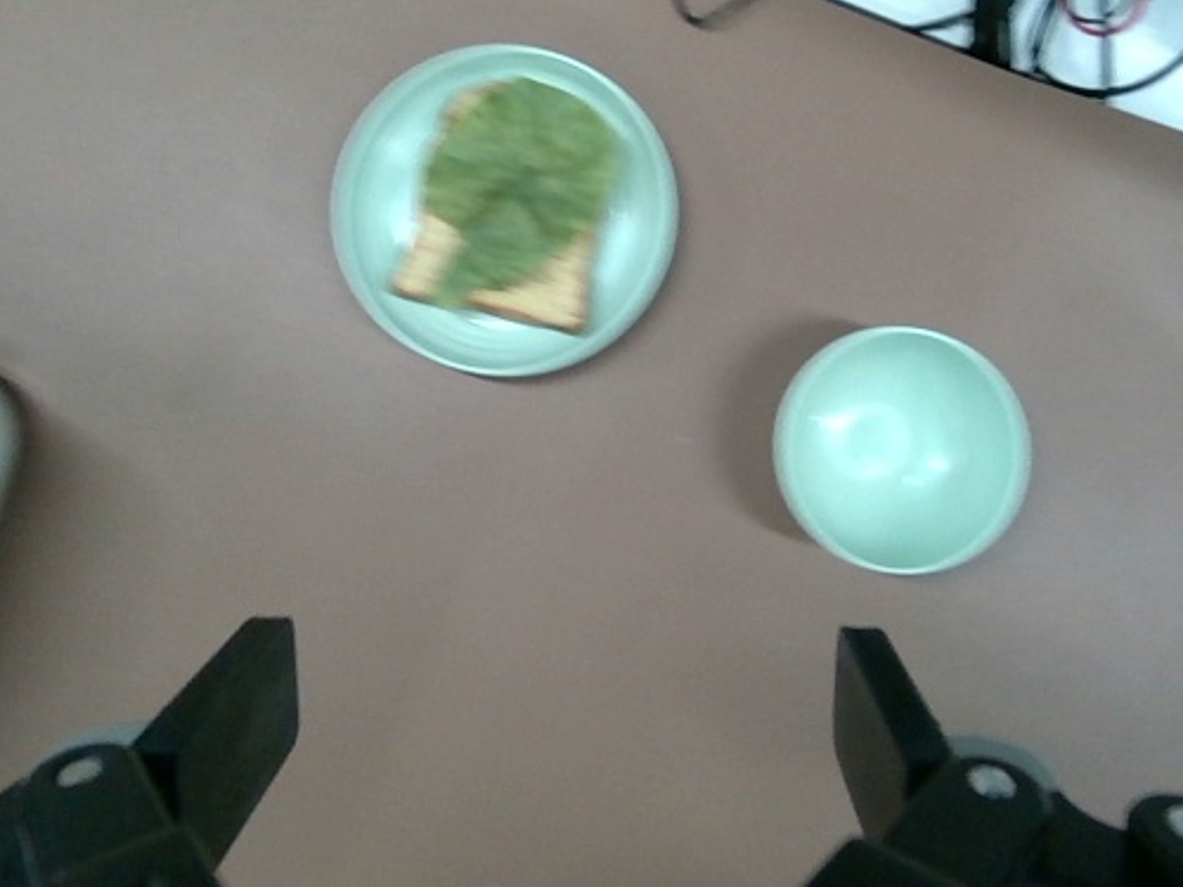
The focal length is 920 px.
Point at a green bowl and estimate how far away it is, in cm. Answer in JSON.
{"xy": [904, 450], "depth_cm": 54.1}
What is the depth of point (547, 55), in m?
0.552
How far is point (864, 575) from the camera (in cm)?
54.7
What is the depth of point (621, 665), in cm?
54.3
